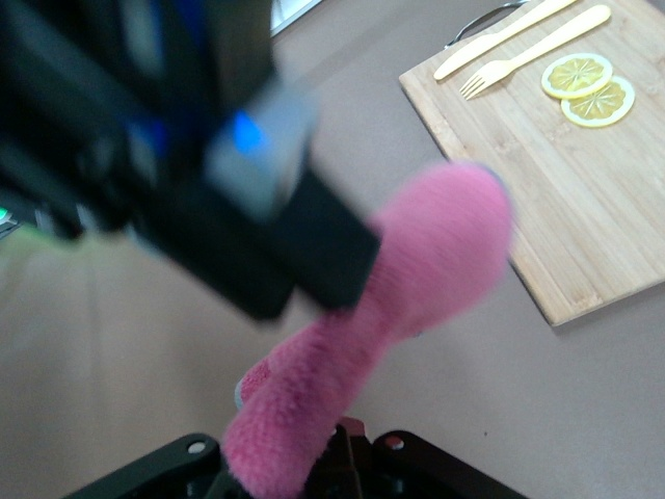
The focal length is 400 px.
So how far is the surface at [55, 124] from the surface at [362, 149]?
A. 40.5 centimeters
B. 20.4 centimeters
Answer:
A
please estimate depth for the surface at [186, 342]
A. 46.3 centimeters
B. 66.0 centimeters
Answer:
A
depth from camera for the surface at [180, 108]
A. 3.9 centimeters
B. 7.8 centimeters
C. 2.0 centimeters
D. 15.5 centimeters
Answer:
B
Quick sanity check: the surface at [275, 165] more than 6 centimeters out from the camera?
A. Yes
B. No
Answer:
A
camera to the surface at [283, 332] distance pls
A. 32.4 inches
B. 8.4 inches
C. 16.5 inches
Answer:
C
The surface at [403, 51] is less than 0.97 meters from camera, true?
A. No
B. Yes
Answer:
B
